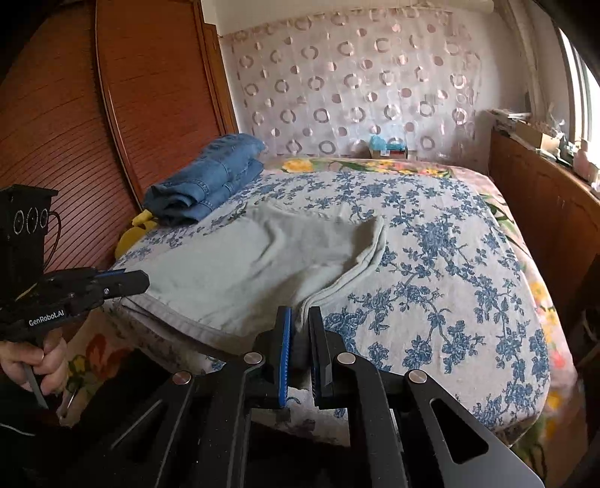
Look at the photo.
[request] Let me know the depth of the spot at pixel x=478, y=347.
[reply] 0.152 m
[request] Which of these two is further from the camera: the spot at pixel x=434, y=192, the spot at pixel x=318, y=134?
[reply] The spot at pixel x=318, y=134
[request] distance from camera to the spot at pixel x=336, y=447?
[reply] 0.137 m
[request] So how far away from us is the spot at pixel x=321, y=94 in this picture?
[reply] 1.624 m
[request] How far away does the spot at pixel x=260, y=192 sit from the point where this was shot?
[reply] 0.479 m
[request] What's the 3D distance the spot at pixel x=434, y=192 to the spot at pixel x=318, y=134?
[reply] 1.807 m
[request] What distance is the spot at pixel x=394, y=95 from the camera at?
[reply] 1.435 m
